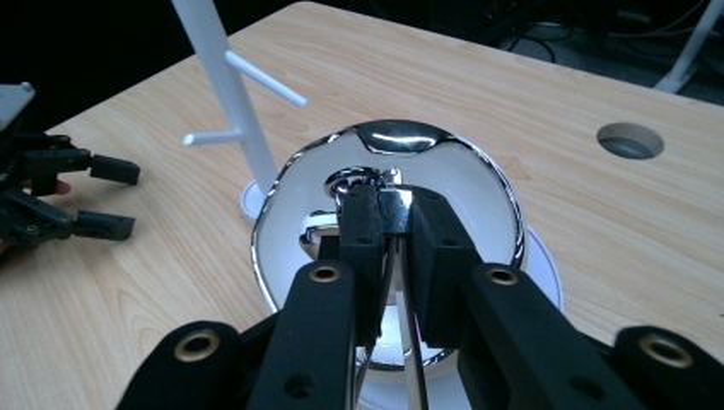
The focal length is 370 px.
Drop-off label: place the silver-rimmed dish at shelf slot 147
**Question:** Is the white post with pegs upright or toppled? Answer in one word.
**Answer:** Upright

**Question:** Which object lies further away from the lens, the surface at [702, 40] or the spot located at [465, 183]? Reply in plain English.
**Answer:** Farther: the surface at [702, 40]

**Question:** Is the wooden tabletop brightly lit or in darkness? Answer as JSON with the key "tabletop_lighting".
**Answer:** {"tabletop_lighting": "brightly lit"}

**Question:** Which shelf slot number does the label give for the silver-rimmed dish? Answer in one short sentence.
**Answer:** The dish should go to shelf slot 147.

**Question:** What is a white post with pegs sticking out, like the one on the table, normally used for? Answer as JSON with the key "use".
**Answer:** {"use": "hanging things such as mugs"}

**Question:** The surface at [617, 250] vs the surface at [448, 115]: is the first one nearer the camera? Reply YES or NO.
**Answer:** YES.

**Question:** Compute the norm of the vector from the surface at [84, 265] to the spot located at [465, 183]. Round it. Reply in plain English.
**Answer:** Straight line: 0.32 meters.

